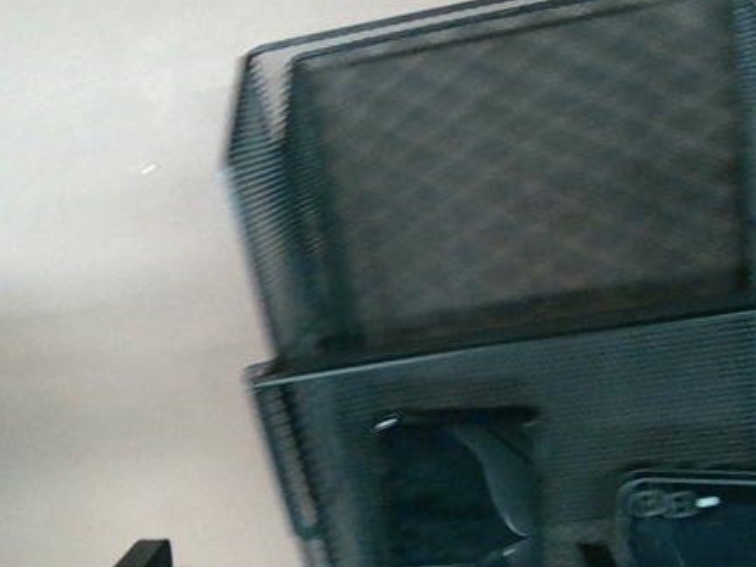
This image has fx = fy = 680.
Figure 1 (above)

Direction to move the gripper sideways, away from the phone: left.
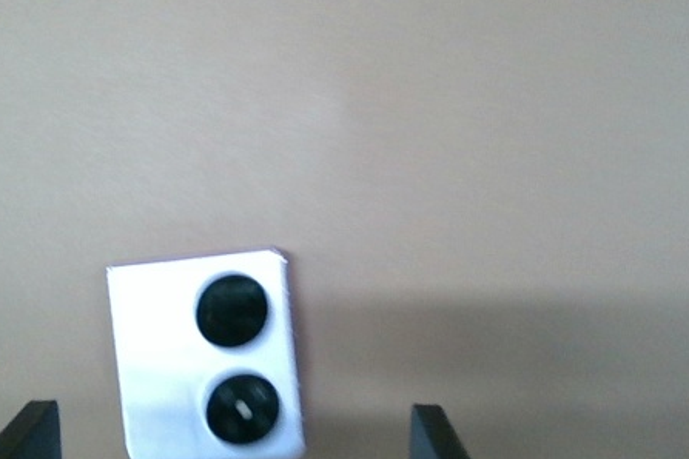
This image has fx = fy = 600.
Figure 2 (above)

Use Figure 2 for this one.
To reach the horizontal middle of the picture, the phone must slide right.
